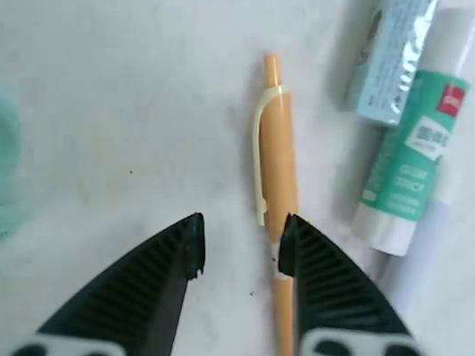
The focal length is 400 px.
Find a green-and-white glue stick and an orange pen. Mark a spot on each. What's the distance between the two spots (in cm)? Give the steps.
Green-and-white glue stick: at (400, 183), depth: about 13.2 cm
Orange pen: at (274, 154), depth: about 14.1 cm
Offset across the image: about 4.1 cm
Depth offset = 14.1 - 13.2 = 0.9 cm
Distance = sqrt(offset across the image^2 + depth offset^2) = sqrt(4.1^2 + 0.9^2) = 4.2 cm
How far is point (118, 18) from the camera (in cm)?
13.7
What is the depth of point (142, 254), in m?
0.11
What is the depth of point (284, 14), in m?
0.14
